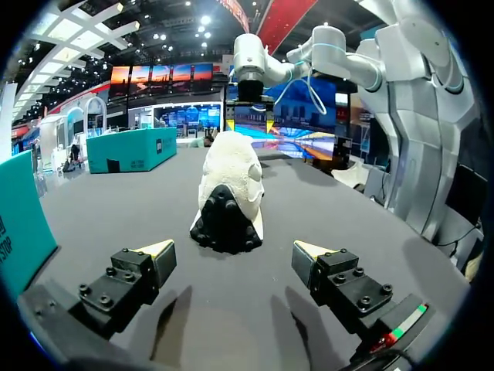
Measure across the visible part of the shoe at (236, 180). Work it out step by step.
Physical size: about 13.0 cm
Edges: (222, 250), (246, 136)
Apparent size = sqrt((246 - 222)^2 + (250 - 136)^2) = 116 px
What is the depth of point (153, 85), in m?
4.384
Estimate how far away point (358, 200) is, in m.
0.316
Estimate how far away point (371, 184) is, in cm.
93.8
